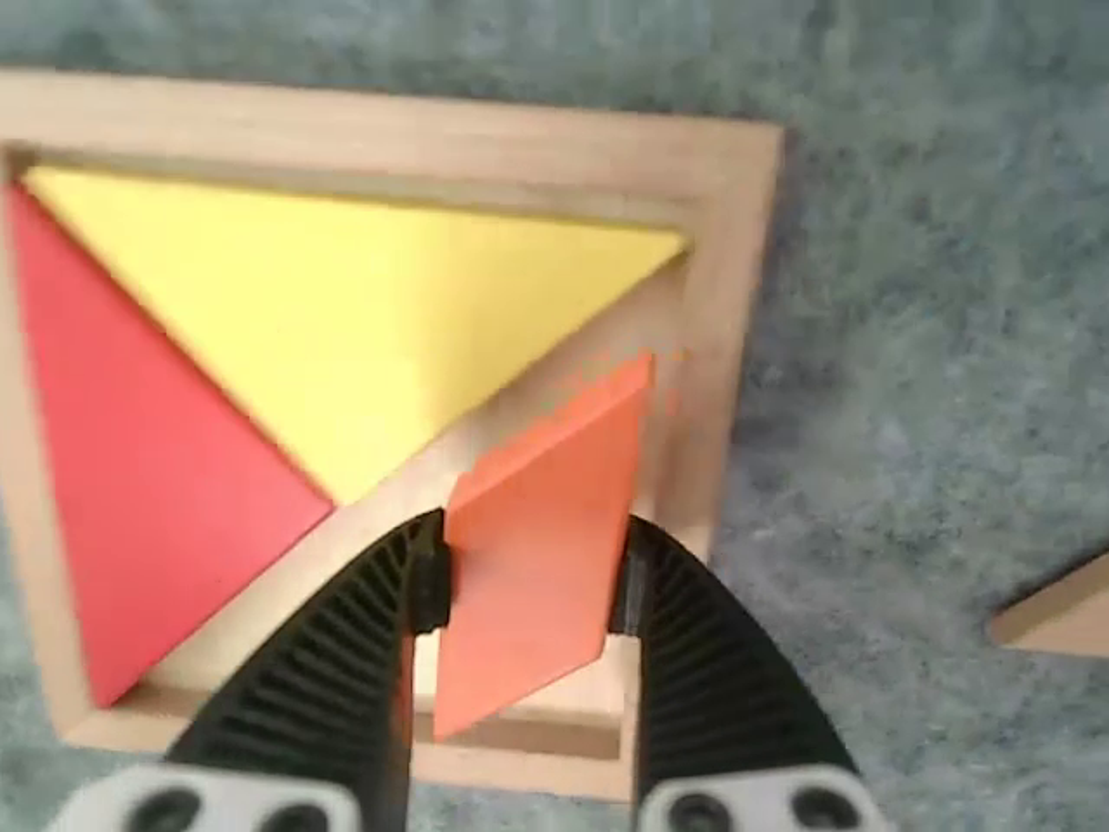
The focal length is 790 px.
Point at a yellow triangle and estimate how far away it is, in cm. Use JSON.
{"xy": [356, 321], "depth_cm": 12.2}
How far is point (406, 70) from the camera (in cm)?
11.8
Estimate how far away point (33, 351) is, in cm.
12.9
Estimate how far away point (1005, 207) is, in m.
0.119
